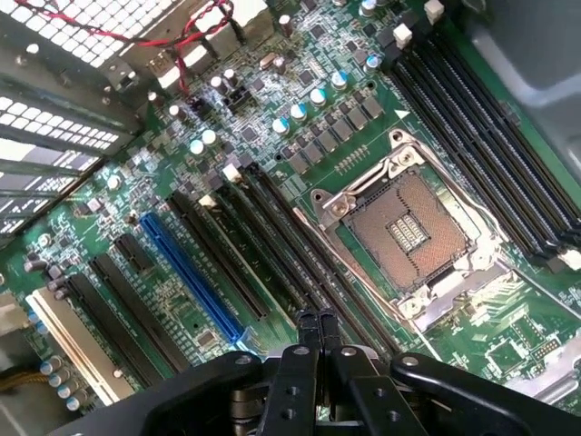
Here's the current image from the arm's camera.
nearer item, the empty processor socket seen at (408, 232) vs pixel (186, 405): pixel (186, 405)
